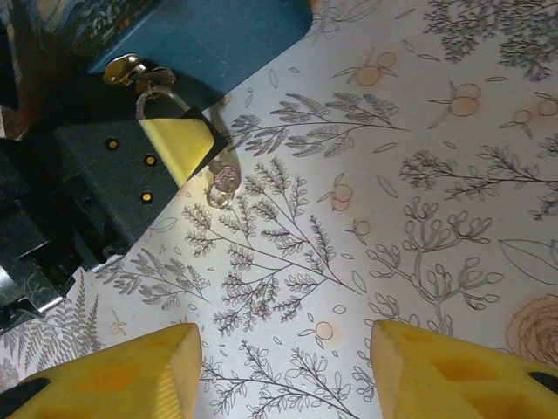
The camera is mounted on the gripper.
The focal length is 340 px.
How far does the arm still need to advance before the fingertips are even with the padlock located at (160,99)? (in centimetres) No need to be exact. Digits only.
12
how should the end effector move to reach the brass hasp located at (125,68), relative to itself
(in centimetres) No need to be exact. Digits only. Count right and up and forward as positive.
-7, 6, 10
Say whether the key located at (221,184) is less than 6 cm from the pincer tips.
No.
In which lateral direction, left or right, does the padlock located at (160,99) sit relative to the gripper?
left
